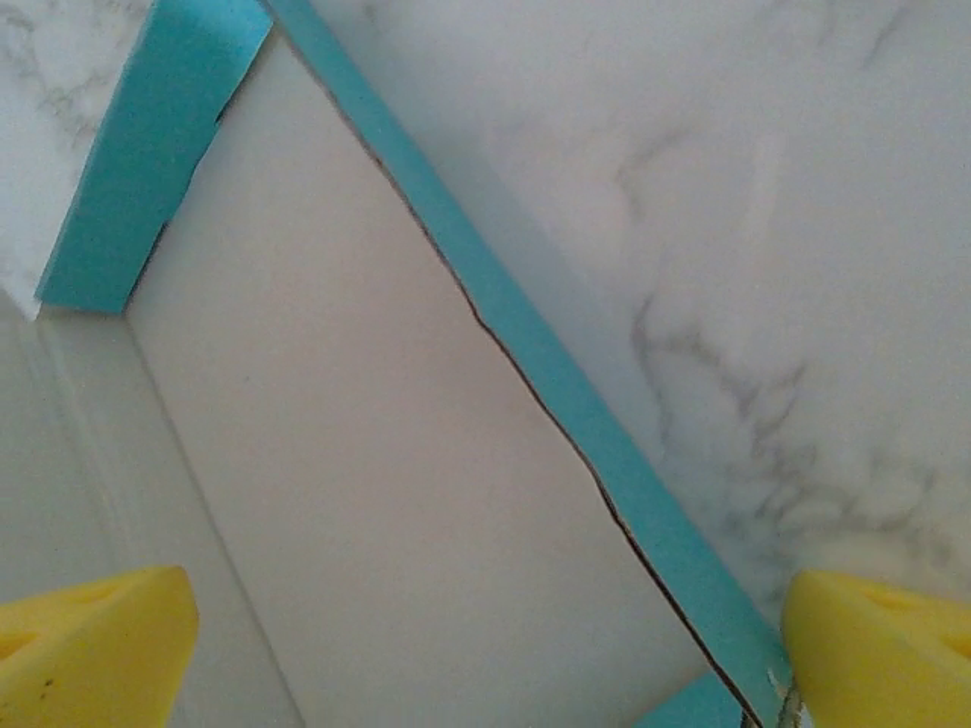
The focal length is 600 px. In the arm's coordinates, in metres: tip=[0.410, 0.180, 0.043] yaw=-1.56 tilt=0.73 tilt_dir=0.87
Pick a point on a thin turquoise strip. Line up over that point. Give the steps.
Thin turquoise strip: pixel (197, 46)
Going straight down, the gripper lands at: (574, 554)
Gap right in the image: about -0.102 m
Gap up in the image: about 0.125 m
Image right, in the arm's axes = (cos(yaw), sin(yaw)) = (cos(-1.56), sin(-1.56)) = (0.011, -1.000)
Image up, in the arm's axes = (-sin(yaw), cos(yaw)) = (1.000, 0.011)
Move = gap right * image right + gap up * image up = -0.102 * (0.011, -1.000) + 0.125 * (1.000, 0.011) = (0.124, 0.103) m
Goal = tip + move = (0.410, 0.180) + (0.124, 0.103) = (0.534, 0.283) m
Distance to move = sqrt(0.124^2 + 0.103^2) = 0.161 m
Lined up already (within 0.02 m)? 0.161 >= 0.02, so no
